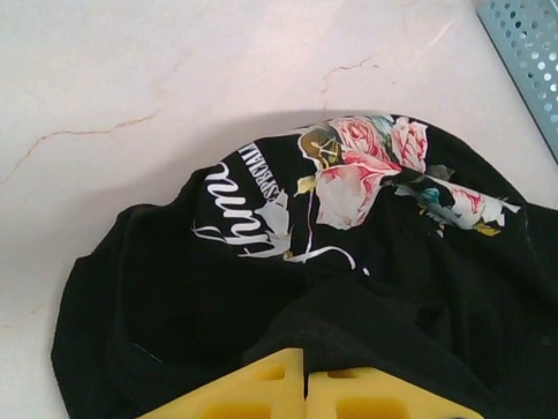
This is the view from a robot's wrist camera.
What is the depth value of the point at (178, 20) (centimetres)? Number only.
35.7
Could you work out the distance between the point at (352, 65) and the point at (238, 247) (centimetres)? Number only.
24.3
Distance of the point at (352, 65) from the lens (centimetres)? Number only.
42.0
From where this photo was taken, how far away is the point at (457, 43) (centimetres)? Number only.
51.2
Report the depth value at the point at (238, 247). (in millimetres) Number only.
258
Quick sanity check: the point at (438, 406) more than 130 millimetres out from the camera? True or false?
False.
